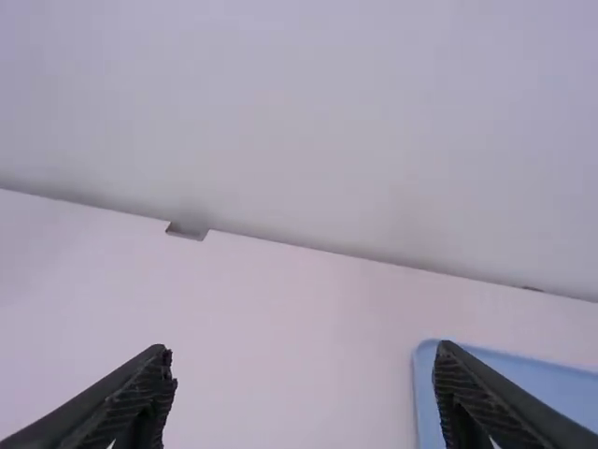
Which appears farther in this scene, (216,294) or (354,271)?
(354,271)

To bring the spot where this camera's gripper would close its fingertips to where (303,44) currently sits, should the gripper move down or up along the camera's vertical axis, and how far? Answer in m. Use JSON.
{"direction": "up", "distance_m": 0.255}

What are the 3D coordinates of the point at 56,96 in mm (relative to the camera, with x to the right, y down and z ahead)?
(-358, -194, 533)

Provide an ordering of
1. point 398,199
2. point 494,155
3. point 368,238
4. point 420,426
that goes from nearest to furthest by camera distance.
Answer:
point 420,426
point 494,155
point 398,199
point 368,238

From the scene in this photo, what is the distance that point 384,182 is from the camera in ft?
1.747

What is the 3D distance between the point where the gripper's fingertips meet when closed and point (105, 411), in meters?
0.047

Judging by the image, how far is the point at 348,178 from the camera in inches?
21.17

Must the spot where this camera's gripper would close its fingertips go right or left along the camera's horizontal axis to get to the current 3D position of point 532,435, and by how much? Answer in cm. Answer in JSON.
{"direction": "right", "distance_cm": 3.5}

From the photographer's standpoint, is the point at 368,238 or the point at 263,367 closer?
the point at 263,367

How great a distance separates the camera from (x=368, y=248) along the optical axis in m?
0.610

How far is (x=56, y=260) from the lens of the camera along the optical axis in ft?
1.702

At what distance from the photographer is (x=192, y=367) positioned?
423 mm

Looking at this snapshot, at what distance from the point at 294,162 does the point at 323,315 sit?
22.2 centimetres

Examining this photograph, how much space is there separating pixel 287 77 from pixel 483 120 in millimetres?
252

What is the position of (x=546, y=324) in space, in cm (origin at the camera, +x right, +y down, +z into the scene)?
(36.1, 14.0, 53.3)

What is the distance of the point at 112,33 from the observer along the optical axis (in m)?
0.463

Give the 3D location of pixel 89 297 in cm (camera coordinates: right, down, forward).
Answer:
(-27.7, 9.1, 47.7)

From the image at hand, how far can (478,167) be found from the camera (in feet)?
1.621

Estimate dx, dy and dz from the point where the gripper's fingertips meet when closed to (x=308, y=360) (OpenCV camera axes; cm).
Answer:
(1.0, 12.6, 35.2)

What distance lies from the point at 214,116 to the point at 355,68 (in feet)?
0.666

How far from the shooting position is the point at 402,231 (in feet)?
1.901

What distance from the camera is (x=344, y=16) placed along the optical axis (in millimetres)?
410

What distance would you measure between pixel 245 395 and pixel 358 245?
0.303m

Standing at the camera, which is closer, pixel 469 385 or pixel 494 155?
pixel 469 385

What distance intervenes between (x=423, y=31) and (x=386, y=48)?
1.69 inches

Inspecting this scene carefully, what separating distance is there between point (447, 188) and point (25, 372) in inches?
22.26

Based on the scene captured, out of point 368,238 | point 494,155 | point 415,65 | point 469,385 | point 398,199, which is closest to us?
point 469,385
